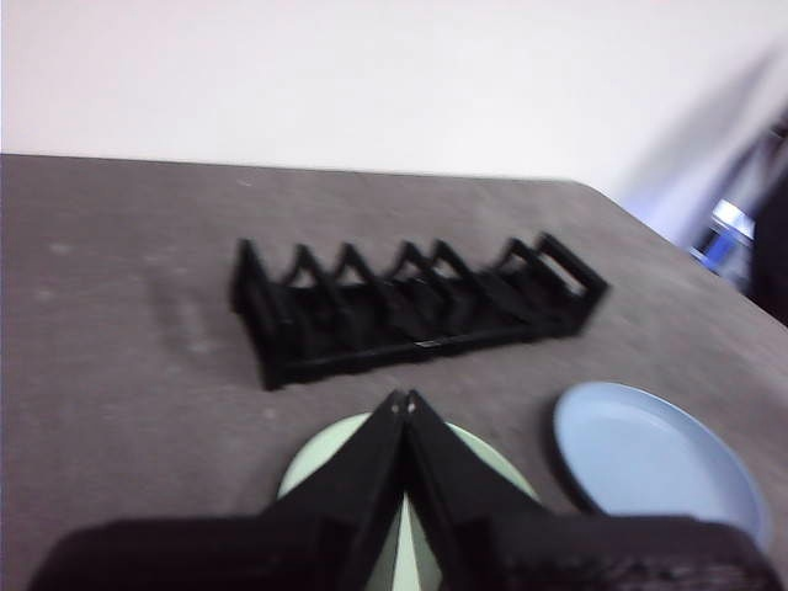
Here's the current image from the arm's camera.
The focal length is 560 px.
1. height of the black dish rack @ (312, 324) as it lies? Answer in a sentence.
It's 7.5 centimetres tall.
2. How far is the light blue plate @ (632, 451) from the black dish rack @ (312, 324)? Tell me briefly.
Looks like 33.2 centimetres.
